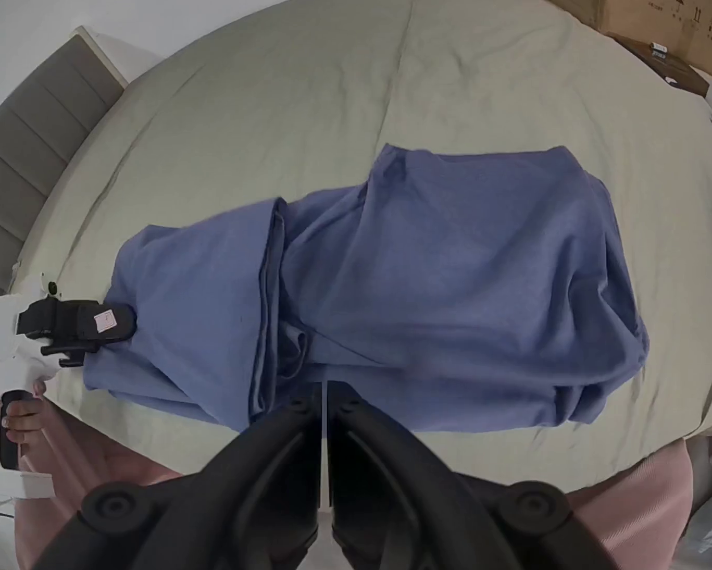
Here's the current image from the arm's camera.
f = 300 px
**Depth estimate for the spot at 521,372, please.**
5.4 inches from the camera.

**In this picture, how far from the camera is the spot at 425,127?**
It's 9.6 inches away.

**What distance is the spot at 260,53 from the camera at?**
Looks like 17.0 inches.

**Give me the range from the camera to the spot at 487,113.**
Looks like 9.4 inches.

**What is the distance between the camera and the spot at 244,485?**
Looks like 2.0 inches.

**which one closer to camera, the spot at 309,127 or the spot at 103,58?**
The spot at 309,127 is closest.

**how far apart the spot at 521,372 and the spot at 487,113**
They're about 9.2 inches apart.

